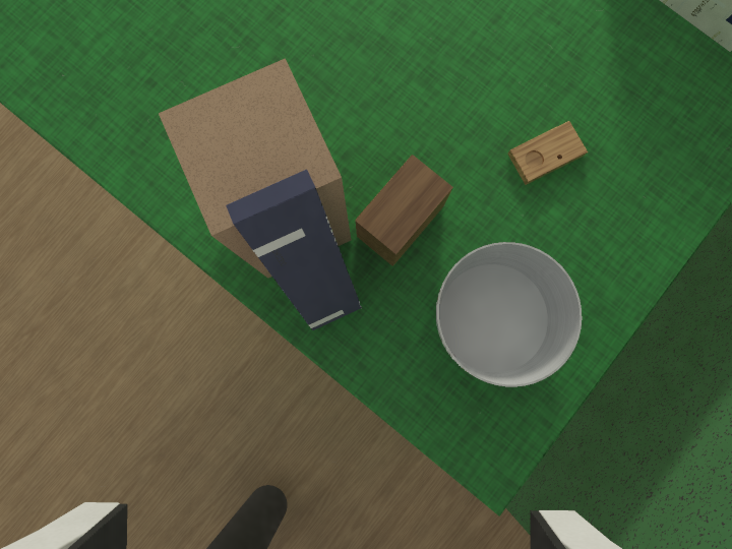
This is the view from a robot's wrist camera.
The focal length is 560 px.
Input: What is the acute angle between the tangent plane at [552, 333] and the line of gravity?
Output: approx. 10°
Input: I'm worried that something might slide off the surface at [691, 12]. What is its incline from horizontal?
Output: approx. 90°
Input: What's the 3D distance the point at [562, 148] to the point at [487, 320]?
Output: approx. 6.6 inches
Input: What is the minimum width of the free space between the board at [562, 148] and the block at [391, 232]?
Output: approx. 3.0 inches
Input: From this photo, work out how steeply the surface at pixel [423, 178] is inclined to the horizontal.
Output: approx. 0°
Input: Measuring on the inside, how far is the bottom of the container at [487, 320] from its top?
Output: approx. 2.2 inches
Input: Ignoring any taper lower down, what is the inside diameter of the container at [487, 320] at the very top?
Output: approx. 4.2 inches
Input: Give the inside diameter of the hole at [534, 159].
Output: approx. 0.7 inches
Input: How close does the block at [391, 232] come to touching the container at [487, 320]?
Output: approx. 1.6 inches
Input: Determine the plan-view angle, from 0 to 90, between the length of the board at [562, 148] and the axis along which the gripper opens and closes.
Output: approx. 28°
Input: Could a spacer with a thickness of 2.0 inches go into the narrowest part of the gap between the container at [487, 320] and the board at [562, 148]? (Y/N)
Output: Y
